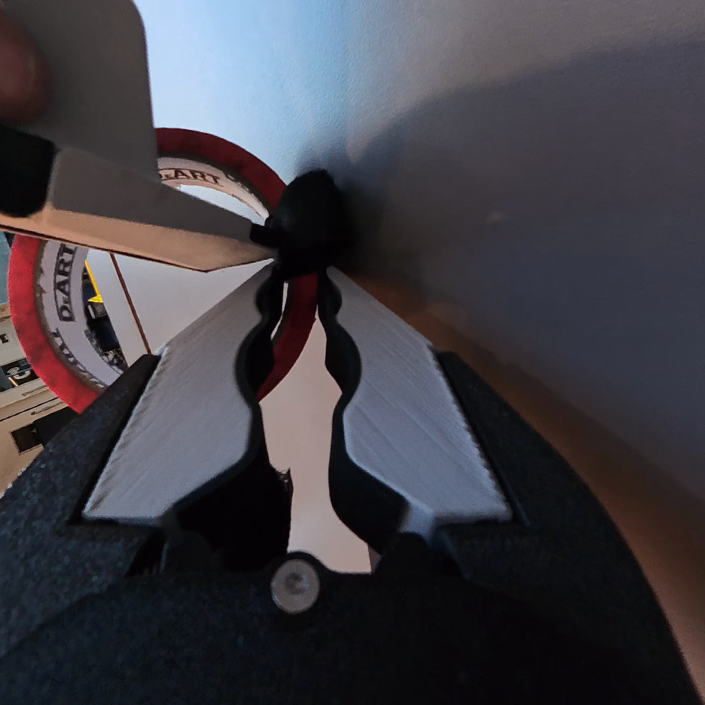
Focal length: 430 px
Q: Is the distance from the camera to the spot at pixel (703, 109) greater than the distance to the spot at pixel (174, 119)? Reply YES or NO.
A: NO
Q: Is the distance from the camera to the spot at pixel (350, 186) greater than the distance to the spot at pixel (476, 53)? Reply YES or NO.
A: YES
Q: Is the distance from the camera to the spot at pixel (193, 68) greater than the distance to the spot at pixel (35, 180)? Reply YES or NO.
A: YES
